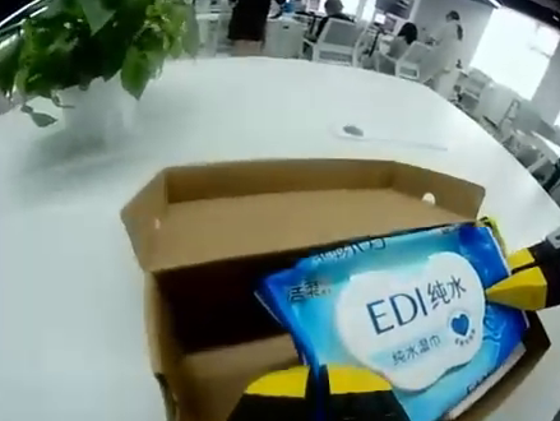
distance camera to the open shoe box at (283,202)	27.9 centimeters
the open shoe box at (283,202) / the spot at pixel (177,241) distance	12.6 centimeters
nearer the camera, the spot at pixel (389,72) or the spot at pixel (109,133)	the spot at pixel (109,133)
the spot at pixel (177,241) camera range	18.5 centimeters
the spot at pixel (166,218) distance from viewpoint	23.3 centimeters
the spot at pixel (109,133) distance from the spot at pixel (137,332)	35.8 centimeters
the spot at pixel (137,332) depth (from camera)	19.9 centimeters
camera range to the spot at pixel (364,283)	13.0 centimeters
